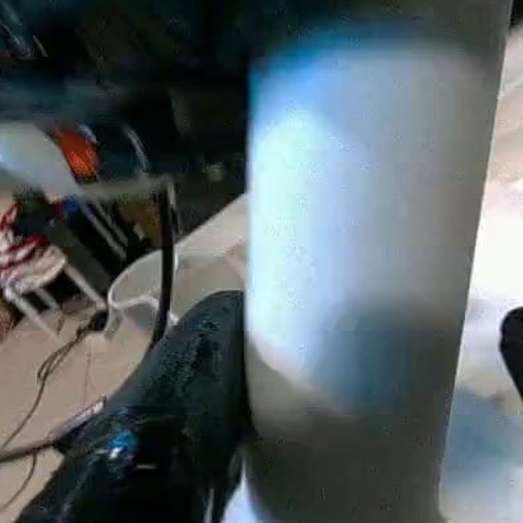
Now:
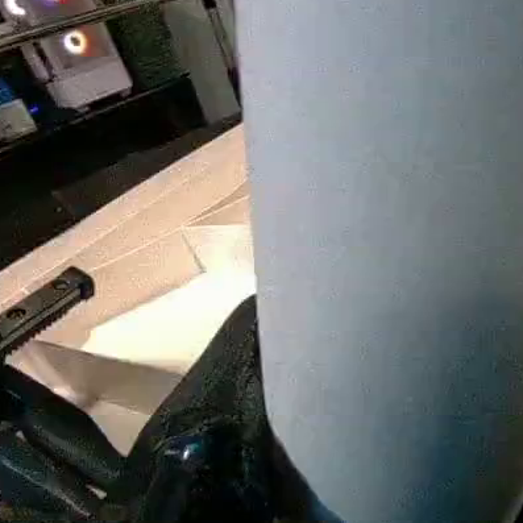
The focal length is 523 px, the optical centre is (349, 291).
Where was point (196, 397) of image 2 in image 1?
on the gripper
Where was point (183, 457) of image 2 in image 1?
on the gripper
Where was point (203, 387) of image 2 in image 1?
on the gripper
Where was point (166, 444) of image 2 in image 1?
on the gripper
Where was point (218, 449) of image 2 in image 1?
on the gripper
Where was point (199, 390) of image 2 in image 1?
on the gripper
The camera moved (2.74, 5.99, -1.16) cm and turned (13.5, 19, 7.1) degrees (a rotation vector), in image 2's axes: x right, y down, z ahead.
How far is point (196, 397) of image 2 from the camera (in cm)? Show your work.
Match in image 1: it moves with the camera, so can't triangulate
Estimated depth ≈ 7.3 cm
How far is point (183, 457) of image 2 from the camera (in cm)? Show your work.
Match in image 1: it moves with the camera, so can't triangulate
Estimated depth ≈ 6.4 cm
